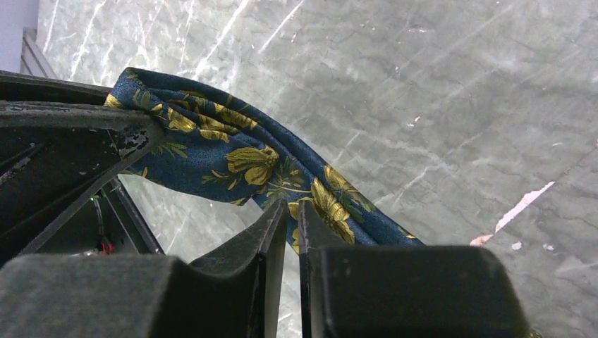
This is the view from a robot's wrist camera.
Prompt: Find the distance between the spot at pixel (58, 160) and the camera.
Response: 10.2 cm

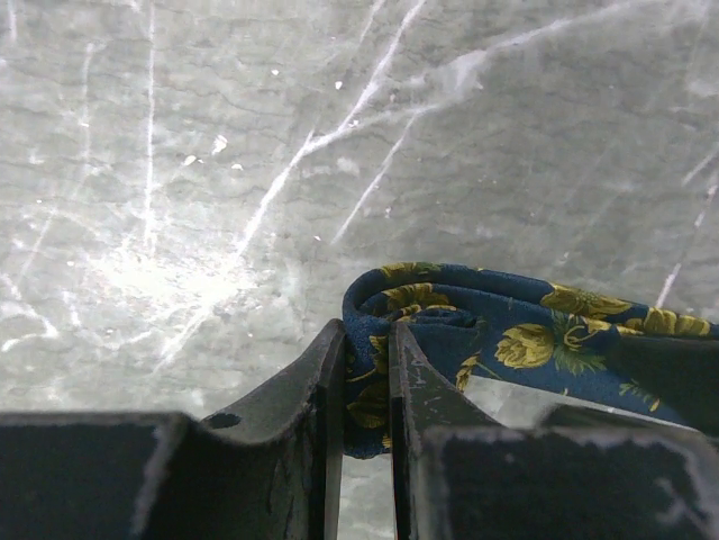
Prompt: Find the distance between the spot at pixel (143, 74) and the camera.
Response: 17.9 cm

